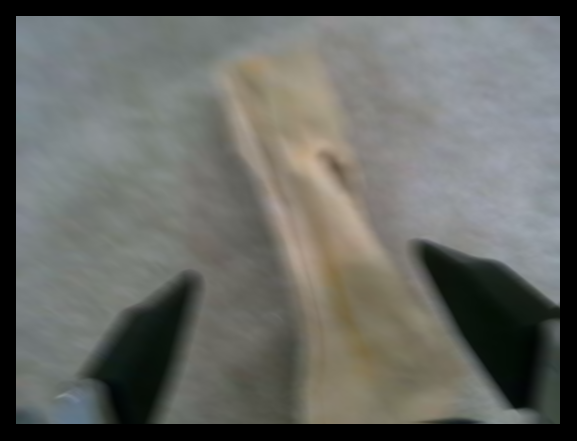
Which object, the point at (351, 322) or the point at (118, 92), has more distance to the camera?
The point at (118, 92)

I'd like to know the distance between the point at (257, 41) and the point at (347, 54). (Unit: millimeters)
67 millimeters

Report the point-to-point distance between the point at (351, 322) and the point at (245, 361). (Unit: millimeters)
62 millimeters

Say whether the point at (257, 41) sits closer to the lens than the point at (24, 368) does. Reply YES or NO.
NO

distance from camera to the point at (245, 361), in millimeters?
145 millimeters

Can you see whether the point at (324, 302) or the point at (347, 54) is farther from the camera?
The point at (347, 54)

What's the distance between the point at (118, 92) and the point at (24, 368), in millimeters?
126 millimeters

